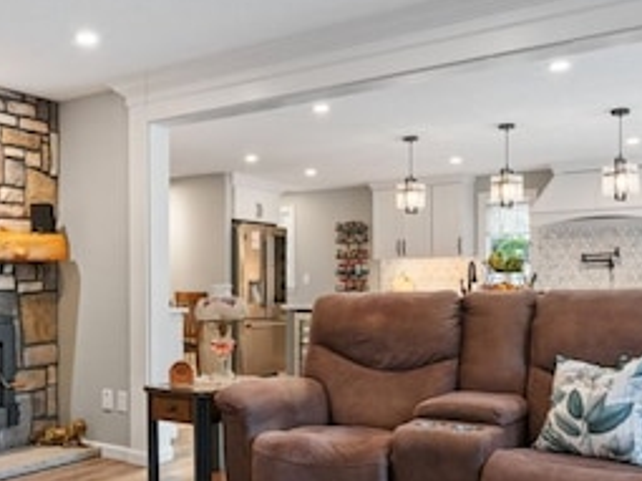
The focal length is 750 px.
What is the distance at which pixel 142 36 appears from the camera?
3905mm

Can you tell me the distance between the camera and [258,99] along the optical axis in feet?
14.2

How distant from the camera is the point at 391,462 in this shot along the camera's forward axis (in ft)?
9.59

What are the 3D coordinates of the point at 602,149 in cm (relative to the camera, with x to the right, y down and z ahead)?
(250, -80, 740)

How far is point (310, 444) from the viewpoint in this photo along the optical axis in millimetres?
3022

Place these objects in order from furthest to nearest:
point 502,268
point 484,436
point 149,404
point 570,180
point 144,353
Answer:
point 570,180 → point 502,268 → point 144,353 → point 149,404 → point 484,436

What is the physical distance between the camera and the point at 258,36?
403cm

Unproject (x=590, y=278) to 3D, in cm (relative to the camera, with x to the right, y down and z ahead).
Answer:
(266, 41, 810)

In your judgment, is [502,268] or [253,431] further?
[502,268]

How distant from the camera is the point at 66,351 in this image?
4.92 m

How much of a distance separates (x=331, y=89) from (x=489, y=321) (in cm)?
152

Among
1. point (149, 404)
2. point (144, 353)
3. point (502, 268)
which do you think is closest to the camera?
point (149, 404)

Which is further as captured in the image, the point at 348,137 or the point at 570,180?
the point at 570,180

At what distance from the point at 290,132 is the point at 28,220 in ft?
7.75

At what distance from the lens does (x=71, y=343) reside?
4.90m

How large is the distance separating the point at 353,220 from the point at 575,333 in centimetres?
616

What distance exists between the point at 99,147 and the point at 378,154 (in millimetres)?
3194

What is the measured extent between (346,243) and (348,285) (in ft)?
1.72

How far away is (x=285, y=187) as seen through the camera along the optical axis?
9398 mm

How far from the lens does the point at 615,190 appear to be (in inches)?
237

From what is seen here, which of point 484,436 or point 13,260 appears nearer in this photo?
point 484,436

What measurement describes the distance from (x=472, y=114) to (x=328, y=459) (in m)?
3.53

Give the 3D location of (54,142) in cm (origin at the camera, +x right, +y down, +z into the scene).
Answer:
(-186, -68, 504)
